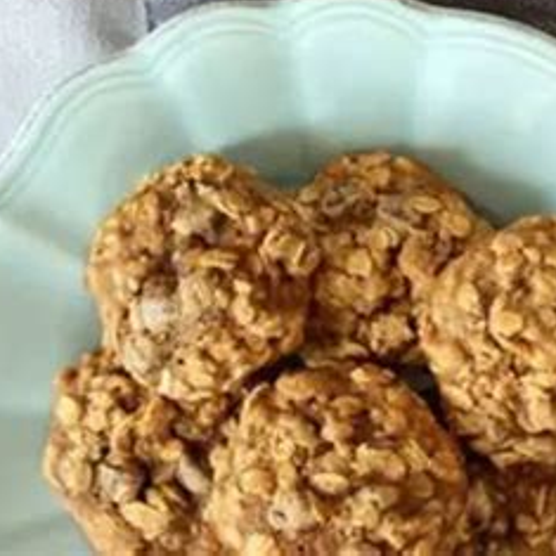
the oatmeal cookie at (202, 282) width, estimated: 5.2 cm
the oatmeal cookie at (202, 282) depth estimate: 81.7 cm
